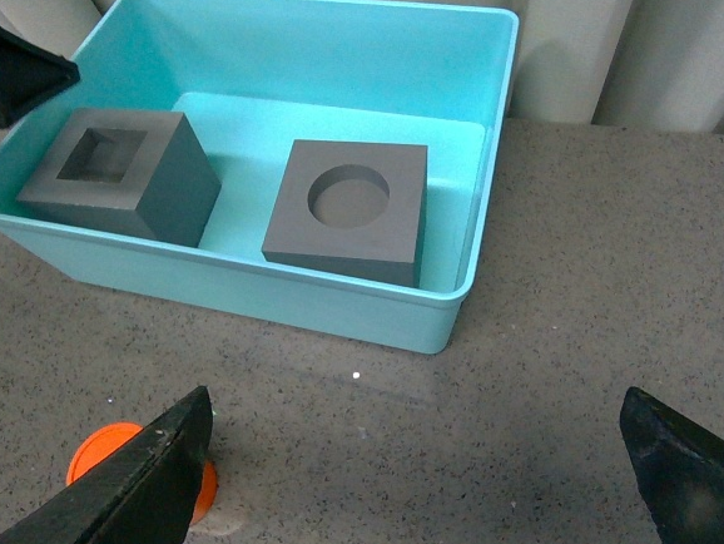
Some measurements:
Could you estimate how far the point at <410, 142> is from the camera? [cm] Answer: 43.6 centimeters
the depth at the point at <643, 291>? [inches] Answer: 13.6 inches
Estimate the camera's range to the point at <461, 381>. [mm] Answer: 323 millimeters
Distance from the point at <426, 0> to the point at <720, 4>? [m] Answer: 0.204 meters
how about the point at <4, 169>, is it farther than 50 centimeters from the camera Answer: no
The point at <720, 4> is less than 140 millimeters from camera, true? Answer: no
